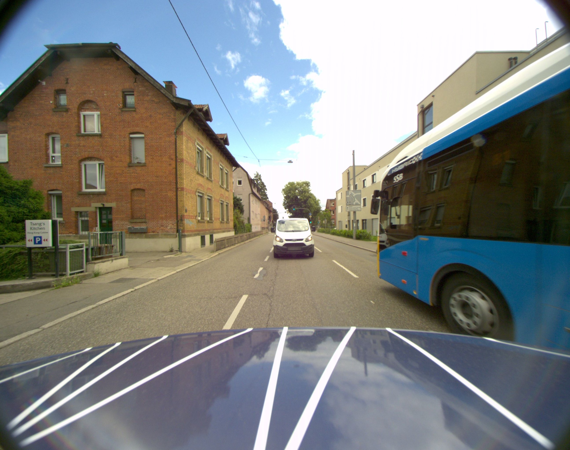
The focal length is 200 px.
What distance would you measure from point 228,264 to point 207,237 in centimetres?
662

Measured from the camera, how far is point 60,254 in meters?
5.63

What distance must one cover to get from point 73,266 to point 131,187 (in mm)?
7347

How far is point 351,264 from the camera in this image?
8.64m

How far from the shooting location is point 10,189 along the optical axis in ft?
21.4

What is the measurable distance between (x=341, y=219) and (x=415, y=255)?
1210 inches

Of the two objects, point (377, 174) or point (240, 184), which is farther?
point (240, 184)

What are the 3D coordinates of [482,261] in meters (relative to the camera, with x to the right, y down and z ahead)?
(2.16, 0.38, 2.20)

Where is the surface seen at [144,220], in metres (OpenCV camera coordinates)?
(-8.44, -0.38, 11.91)

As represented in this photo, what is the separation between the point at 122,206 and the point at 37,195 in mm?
4268

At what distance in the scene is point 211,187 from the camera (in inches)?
634

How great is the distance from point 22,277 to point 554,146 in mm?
11028

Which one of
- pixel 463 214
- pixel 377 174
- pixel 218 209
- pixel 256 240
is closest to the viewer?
pixel 463 214

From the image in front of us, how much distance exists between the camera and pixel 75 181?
462 inches

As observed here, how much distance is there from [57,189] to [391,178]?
1097 inches

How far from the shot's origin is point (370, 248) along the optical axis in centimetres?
1330

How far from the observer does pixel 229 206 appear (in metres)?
21.1

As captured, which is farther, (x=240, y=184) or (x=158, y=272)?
(x=240, y=184)

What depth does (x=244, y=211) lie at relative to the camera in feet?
95.4

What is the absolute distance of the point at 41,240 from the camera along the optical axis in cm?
537

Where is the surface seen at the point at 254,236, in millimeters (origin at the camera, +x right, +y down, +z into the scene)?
(-4210, 1170, 26641)

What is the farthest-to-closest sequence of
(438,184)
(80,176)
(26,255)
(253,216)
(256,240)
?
(253,216) → (256,240) → (80,176) → (26,255) → (438,184)

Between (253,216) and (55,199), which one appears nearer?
(55,199)
